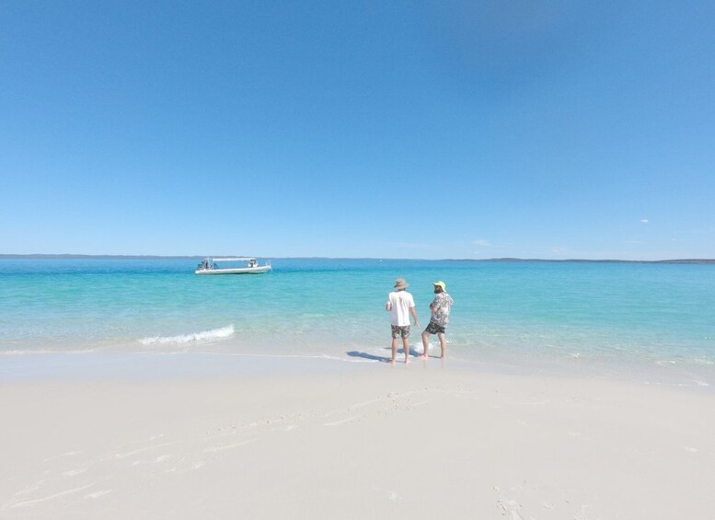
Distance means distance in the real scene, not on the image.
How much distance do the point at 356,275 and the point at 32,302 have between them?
41738 mm

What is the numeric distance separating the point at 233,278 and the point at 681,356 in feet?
157

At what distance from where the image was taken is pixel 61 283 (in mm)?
31703

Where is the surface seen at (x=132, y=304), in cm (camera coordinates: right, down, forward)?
(-1308, 257, 1717)

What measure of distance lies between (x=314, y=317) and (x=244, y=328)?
10.4 ft

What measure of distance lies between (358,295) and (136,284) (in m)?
24.9

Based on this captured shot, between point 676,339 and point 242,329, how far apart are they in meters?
15.1

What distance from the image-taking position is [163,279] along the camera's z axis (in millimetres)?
41500

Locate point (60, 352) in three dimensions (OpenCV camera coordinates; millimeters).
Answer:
(-8254, 2581, 8188)

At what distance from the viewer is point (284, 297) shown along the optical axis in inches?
833

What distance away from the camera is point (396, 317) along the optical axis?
711 cm

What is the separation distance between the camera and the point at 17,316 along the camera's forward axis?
522 inches

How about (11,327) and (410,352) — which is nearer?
(410,352)

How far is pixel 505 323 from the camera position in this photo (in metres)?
12.4

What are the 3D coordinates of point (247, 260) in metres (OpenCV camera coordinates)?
(-18.87, 0.00, 50.81)

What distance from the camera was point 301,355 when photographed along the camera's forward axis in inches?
322

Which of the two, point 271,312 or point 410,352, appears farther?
point 271,312

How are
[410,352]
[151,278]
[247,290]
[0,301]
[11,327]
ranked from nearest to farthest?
[410,352]
[11,327]
[0,301]
[247,290]
[151,278]

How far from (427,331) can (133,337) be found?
31.6 feet

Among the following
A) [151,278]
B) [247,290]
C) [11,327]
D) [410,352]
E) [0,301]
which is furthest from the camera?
[151,278]

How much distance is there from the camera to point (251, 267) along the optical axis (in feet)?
174

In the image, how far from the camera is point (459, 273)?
208ft
